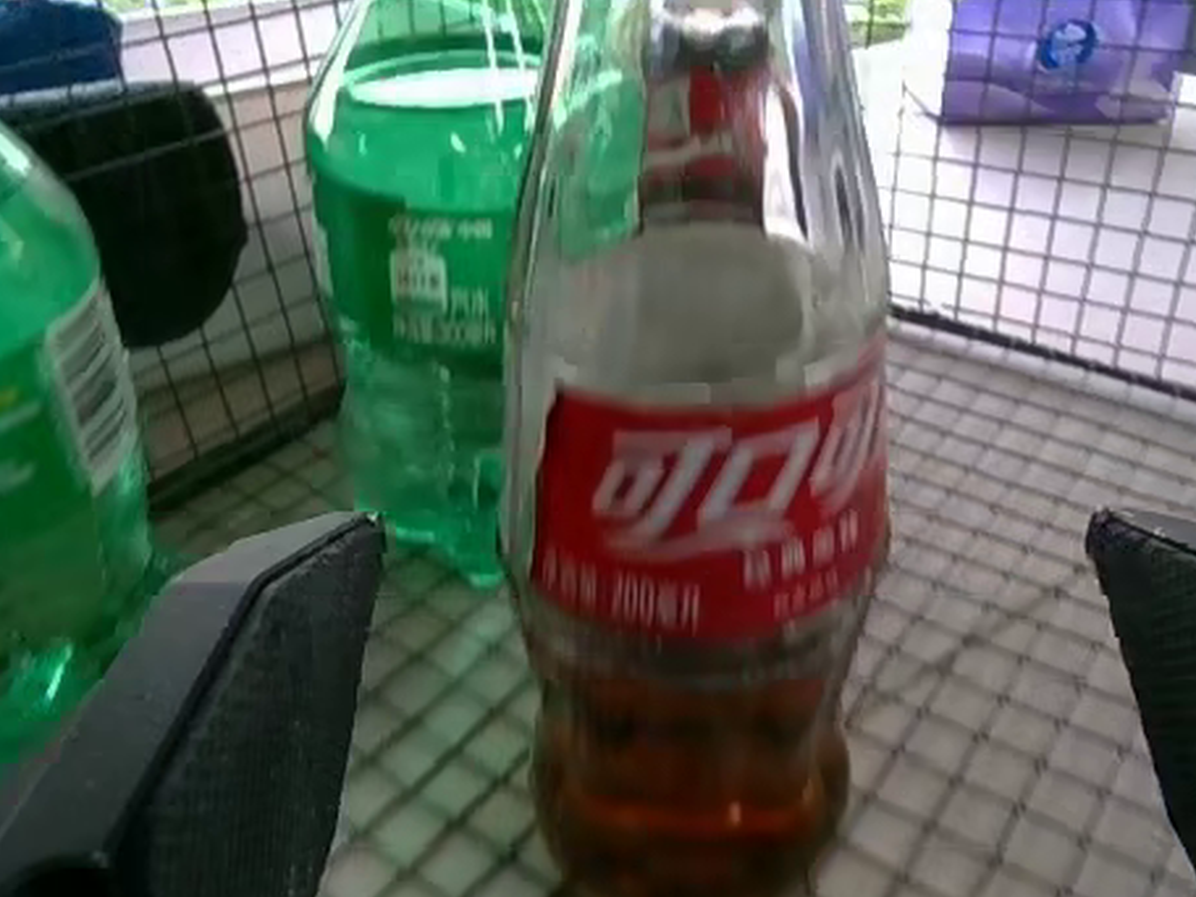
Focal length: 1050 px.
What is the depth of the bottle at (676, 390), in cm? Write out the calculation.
True span ≈ 4.5 cm
Edges: (510, 390), (882, 390)
Span in the image = 882 − 510 = 372 px
Distance = focal length × true span ÷ span in the image = 1050 × 4.5 ÷ 372 = 12.7 cm
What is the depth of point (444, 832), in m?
0.19
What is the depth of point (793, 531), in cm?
12.4
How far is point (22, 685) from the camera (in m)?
0.17
